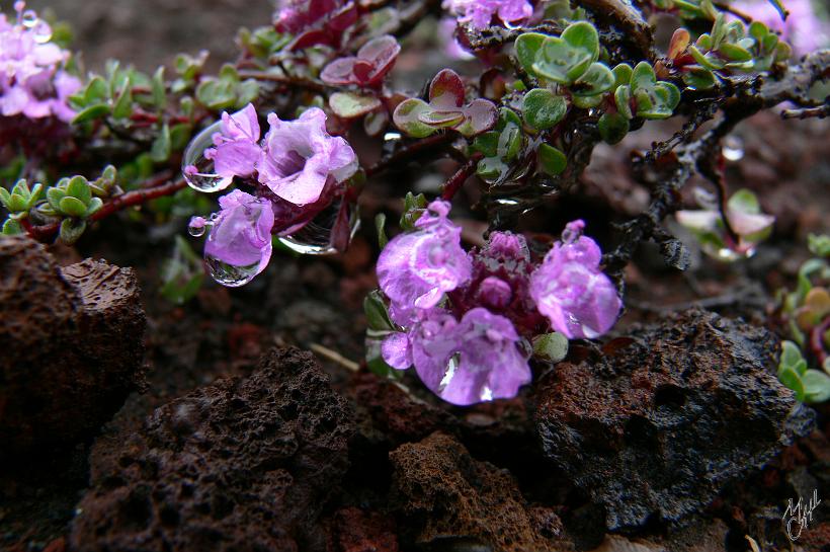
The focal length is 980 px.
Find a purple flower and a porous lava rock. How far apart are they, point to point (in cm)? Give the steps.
Purple flower: at (462, 356), depth ≈ 8.7 cm
Porous lava rock: at (224, 468), depth ≈ 8.6 cm
Difference across the image ≈ 2.3 cm
Depth difference = 8.7 − 8.6 = 0.1 cm
Total distance = √(difference across the image² + depth difference²) = √(2.3² + 0.1²) = 2.3 cm
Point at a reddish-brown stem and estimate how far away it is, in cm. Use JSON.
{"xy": [111, 206], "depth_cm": 10.8}
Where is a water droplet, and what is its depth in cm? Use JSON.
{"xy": [321, 231], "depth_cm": 10.4}
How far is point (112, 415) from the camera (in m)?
0.098
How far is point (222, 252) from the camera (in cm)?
9.6
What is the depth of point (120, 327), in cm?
9.3
